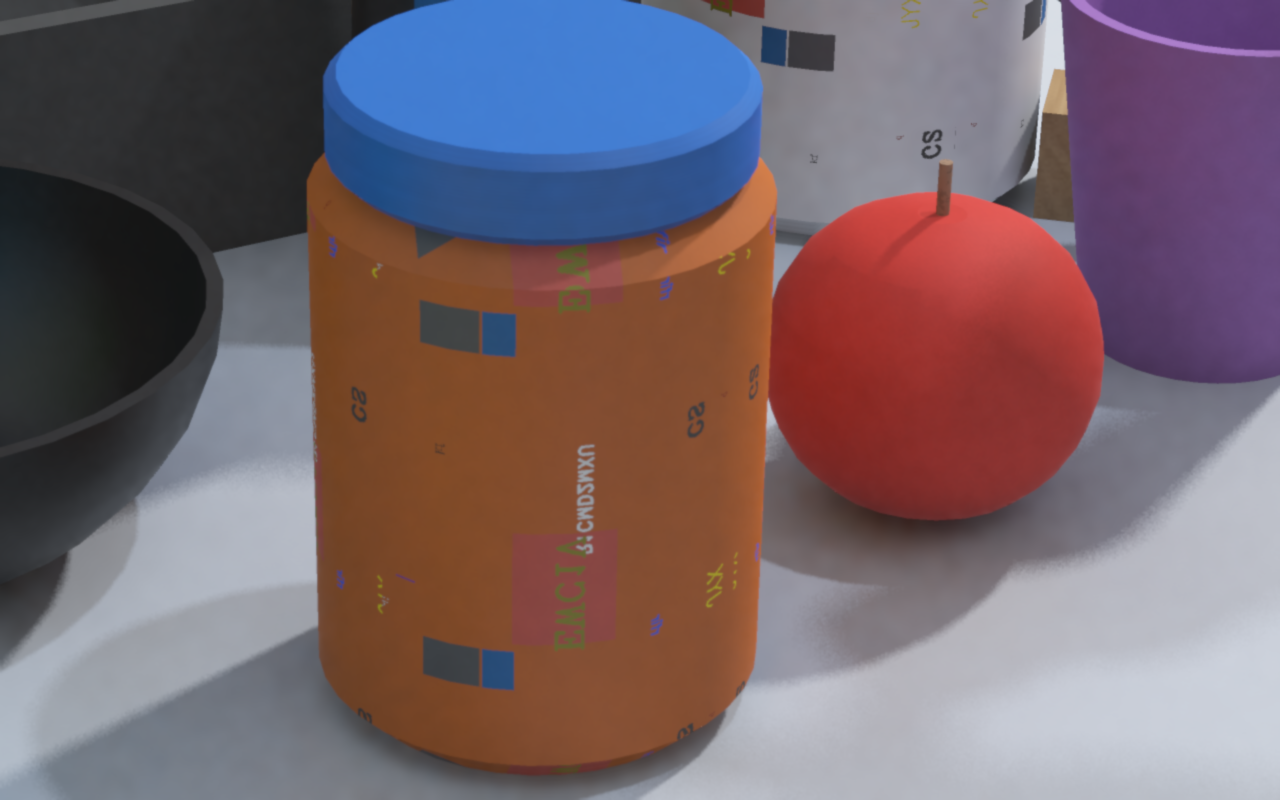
Looking at this photo, what's the depth of the jar at [539, 379]? Answer: 51.3 centimeters.
How long would a straight line from the spot at [1250, 172] to the jar at [539, 379] be? Answer: 19.6 centimeters.
What is the true 3D distance from the spot at [760, 470] to the spot at [870, 12]? Answer: 18.1 centimeters.
Ranking the spot at [439, 106] and the spot at [1250, 172] by distance from the camera, which comes out farther? Answer: The spot at [1250, 172].
From the camera's point of view, is the spot at [870, 12] or the spot at [531, 478] farther away? Answer: The spot at [870, 12].
In this image, is the spot at [760, 470] over 70 centimeters away from the camera? Yes or no? Answer: No.
